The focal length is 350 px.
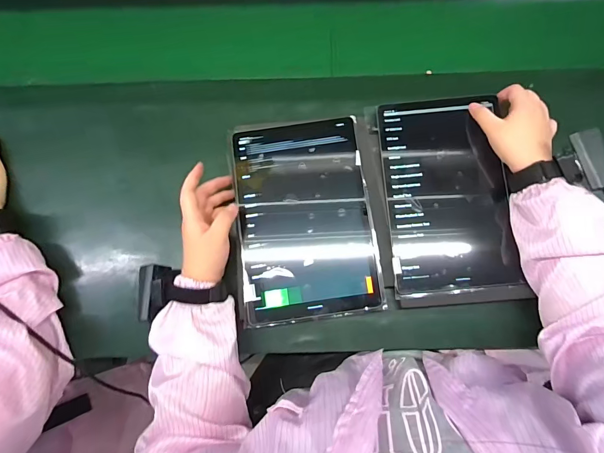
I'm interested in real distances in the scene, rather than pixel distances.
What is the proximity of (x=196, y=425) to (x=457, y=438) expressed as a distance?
0.893 feet

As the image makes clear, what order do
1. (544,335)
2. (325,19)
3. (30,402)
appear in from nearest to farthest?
1. (544,335)
2. (30,402)
3. (325,19)

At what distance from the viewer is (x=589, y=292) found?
0.338 metres

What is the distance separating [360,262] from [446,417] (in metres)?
0.198

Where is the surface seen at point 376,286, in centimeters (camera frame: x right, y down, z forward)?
(9.5, 7.6, 43.3)

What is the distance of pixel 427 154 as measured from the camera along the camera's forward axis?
454 millimetres

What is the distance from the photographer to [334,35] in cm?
73.4

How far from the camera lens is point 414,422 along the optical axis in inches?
12.24

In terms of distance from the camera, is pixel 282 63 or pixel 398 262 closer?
pixel 398 262

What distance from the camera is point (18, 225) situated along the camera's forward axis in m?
0.523

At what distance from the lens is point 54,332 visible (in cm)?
49.0

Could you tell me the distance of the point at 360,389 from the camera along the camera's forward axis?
0.331 metres

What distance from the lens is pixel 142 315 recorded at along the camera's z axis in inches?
17.44

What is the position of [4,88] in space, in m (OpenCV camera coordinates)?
(-0.453, -0.213, 0.599)

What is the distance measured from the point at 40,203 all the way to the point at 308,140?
37.8 cm

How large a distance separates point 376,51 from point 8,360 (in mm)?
768

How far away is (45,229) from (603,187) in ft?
2.278

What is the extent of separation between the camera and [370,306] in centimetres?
43.0

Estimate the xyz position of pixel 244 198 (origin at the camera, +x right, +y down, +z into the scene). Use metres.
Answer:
(-0.072, -0.036, 0.470)

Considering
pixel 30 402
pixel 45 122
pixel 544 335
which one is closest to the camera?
pixel 544 335

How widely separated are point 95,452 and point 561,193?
873mm

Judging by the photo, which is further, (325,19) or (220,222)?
(325,19)

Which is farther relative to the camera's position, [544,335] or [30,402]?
[30,402]
